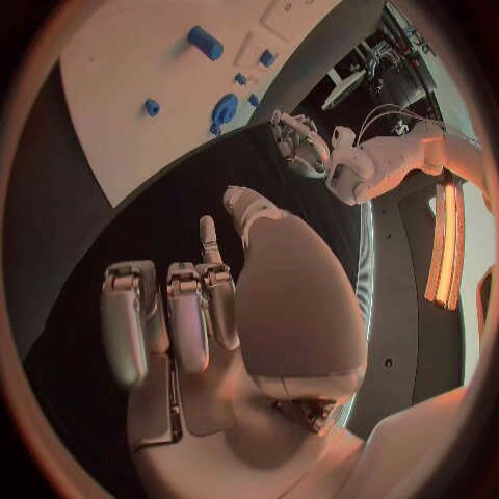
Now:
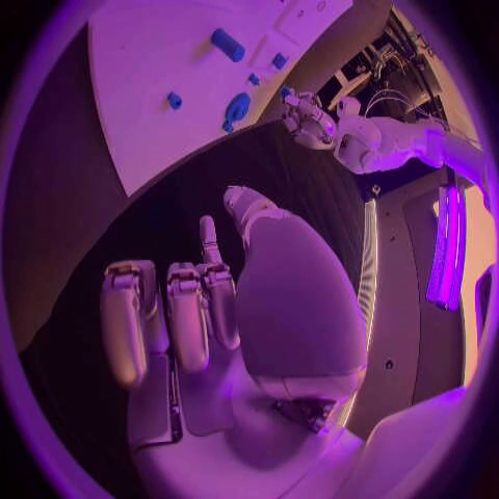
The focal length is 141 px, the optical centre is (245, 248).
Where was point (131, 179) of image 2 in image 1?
[115, 190]
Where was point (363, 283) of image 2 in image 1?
[360, 283]
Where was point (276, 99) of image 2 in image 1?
[266, 99]
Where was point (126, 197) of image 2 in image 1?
[111, 207]
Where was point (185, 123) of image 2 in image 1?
[168, 129]
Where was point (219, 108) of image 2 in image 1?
[205, 111]
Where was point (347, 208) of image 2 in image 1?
[343, 207]
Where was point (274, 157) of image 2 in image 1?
[268, 158]
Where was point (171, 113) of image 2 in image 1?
[150, 121]
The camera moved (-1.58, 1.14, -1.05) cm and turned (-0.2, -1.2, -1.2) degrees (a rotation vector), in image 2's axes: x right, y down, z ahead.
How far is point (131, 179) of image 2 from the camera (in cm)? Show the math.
Same point in image 1: (115, 190)
Lens distortion: too large to triangulate
Estimated depth: about 17.1 cm
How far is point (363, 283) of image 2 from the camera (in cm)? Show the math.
Same point in image 1: (360, 283)
Lens distortion: too large to triangulate
Estimated depth: about 131.5 cm
